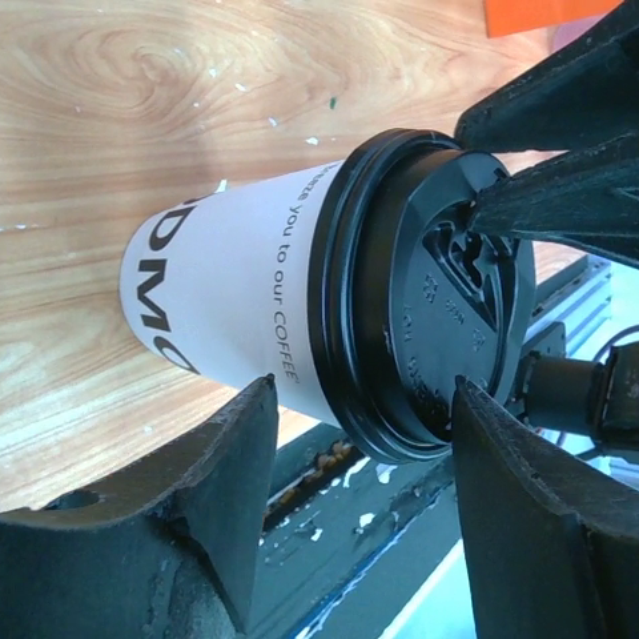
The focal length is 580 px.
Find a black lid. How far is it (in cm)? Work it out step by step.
Pixel: (422, 293)
Edges: (421, 132), (421, 458)
Apparent size = 458 - 132 = 326 px
Actual size ~ 8.4 cm
Distance from the camera = focal length * actual size / apparent size = 580 * 8.4 / 326 = 14.9 cm
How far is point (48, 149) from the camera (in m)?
0.179
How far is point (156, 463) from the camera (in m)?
0.090
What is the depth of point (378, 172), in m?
0.135
